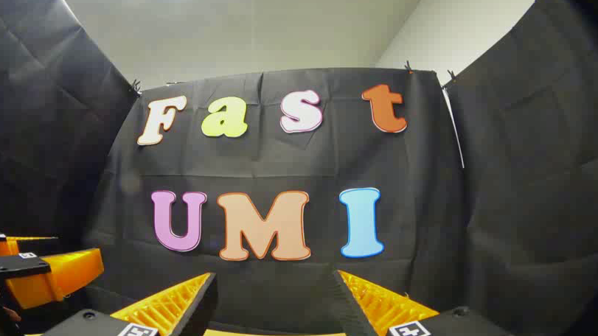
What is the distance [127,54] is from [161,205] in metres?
1.977

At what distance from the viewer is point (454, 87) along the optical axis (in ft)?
3.429

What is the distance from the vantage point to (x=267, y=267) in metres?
0.821

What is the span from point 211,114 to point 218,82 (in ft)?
0.825

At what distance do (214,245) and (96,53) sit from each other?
1276 mm

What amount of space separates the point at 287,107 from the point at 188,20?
1468 mm

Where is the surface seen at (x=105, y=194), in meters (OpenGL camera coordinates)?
(-0.996, -0.139, -0.960)

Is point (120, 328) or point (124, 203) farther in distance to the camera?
point (124, 203)

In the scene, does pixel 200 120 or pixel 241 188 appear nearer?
pixel 241 188

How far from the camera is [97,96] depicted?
34.46 inches

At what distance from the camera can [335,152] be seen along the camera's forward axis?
97.5cm

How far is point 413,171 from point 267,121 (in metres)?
0.667

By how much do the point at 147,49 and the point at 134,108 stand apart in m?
1.136

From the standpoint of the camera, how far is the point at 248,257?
838 millimetres

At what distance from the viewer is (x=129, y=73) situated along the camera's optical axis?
1940 millimetres

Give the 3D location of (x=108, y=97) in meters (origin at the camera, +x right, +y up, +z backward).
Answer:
(-1.003, 0.466, -0.963)

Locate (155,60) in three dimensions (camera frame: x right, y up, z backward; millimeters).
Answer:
(-1361, 1265, -1885)

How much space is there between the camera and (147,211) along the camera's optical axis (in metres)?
0.921

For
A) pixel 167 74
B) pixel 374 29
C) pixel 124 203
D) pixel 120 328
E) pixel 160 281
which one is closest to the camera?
pixel 120 328

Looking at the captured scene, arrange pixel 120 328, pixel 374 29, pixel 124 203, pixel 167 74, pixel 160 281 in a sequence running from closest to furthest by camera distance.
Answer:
1. pixel 120 328
2. pixel 160 281
3. pixel 124 203
4. pixel 374 29
5. pixel 167 74

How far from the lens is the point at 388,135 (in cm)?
98.7

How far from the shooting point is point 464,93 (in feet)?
3.194

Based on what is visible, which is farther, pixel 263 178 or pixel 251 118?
pixel 251 118
